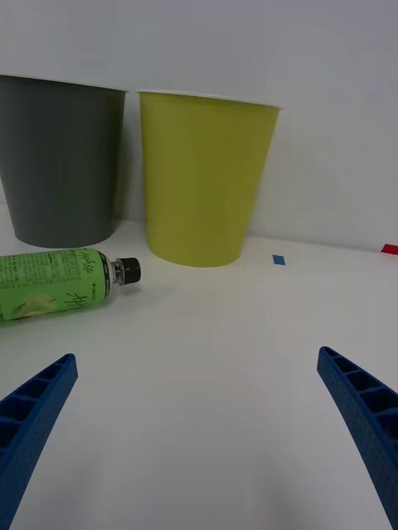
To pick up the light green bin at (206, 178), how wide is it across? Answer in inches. 6.6
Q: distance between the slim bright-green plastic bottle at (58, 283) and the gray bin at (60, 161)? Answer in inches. 7.9
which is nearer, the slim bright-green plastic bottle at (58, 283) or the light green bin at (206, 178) slim bright-green plastic bottle
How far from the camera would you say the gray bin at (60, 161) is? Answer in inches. 17.1
